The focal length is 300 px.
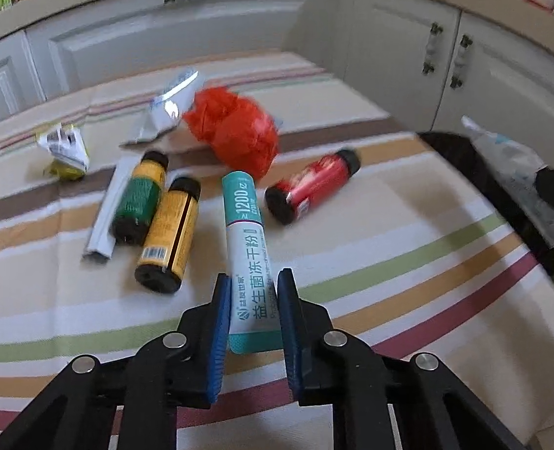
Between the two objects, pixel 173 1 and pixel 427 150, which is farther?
pixel 173 1

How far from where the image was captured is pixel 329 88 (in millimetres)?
307

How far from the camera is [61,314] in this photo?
125mm

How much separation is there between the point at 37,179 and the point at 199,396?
0.795 ft

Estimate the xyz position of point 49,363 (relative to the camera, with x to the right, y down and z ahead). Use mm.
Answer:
(-111, 72, 106)

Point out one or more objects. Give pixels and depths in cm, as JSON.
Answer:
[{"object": "table", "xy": [4, 286], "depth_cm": 12.9}, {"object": "teal tube", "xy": [247, 242], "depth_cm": 12.9}]

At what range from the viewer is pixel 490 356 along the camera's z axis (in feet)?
0.39

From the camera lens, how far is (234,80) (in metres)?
0.32

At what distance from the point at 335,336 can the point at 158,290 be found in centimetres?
9.4

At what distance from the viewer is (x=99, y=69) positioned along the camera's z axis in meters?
0.55

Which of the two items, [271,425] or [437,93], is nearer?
[271,425]

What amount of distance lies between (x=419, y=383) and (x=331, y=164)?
0.14 m

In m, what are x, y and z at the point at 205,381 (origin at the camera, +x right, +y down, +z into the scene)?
(-0.017, 0.040, 0.068)

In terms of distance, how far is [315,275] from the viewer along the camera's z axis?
15.2cm

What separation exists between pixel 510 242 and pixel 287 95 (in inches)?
9.75

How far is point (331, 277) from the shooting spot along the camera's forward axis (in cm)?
15.2

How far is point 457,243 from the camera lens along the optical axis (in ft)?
0.55

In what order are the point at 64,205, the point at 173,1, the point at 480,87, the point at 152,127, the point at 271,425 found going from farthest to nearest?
the point at 173,1, the point at 480,87, the point at 152,127, the point at 64,205, the point at 271,425
